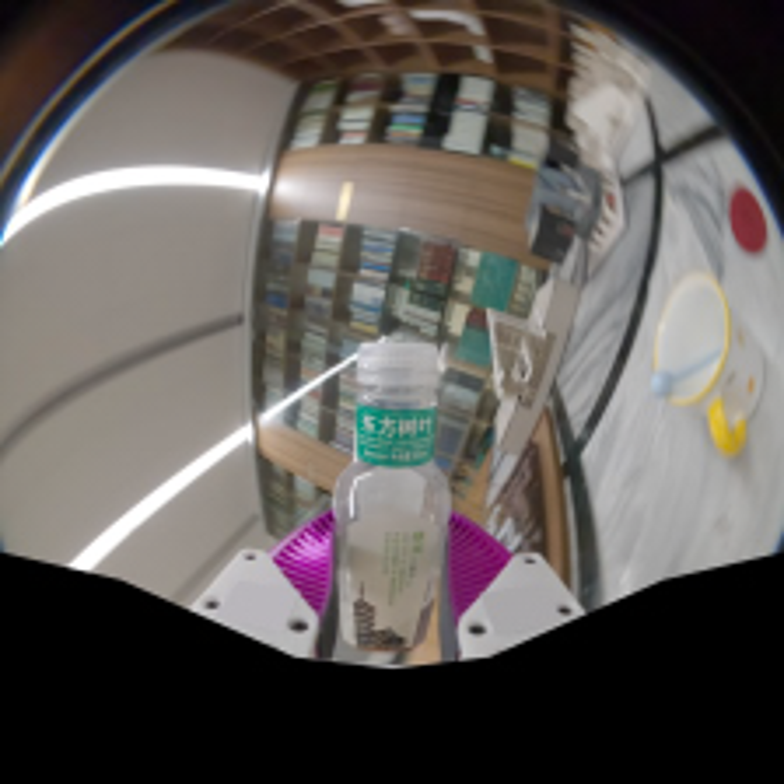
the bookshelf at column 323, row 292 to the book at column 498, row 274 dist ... 1512 millimetres
